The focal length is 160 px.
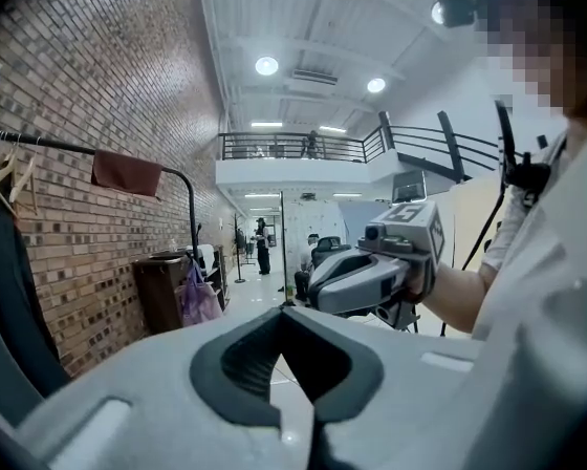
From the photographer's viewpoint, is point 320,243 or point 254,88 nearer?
point 320,243

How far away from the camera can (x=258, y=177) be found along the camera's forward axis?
3869 mm

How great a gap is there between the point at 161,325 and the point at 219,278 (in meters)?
1.035

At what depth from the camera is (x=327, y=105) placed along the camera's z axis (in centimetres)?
493.6

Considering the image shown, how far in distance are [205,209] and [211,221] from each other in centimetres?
43.1

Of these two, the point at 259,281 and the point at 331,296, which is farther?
the point at 259,281

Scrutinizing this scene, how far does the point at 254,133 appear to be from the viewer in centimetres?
395.2

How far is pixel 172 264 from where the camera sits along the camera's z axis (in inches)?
38.84

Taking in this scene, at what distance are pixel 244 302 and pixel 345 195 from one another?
5.095m

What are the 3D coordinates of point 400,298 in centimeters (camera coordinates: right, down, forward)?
(13.1, 7.7, 16.8)

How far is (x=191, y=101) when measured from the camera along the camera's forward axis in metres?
1.773

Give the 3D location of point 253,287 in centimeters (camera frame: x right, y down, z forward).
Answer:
(-90.5, 120.9, 341.9)

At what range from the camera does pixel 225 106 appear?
384.3 cm

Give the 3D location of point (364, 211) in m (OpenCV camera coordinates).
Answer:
(1.663, -0.548, 3.555)

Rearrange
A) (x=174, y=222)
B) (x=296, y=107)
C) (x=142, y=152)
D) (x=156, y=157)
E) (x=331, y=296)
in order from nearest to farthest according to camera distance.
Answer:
1. (x=331, y=296)
2. (x=142, y=152)
3. (x=156, y=157)
4. (x=174, y=222)
5. (x=296, y=107)

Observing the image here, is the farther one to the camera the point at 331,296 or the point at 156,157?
the point at 156,157

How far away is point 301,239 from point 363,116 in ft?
20.350

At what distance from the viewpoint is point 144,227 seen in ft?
3.573

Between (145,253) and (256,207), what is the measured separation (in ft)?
16.788

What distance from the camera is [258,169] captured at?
12.650ft

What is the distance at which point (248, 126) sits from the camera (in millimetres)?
5334

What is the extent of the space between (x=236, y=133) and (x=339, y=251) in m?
4.182

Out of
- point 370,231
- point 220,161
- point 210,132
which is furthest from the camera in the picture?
point 220,161
